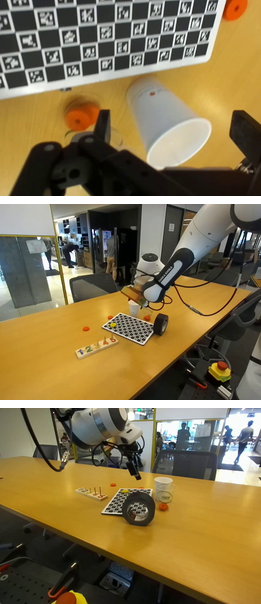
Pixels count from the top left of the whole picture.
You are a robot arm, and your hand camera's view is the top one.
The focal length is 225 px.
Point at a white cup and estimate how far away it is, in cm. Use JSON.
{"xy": [158, 110], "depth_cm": 27.0}
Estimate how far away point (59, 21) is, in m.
0.222
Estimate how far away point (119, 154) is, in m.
0.095
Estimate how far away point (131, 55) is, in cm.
27.5
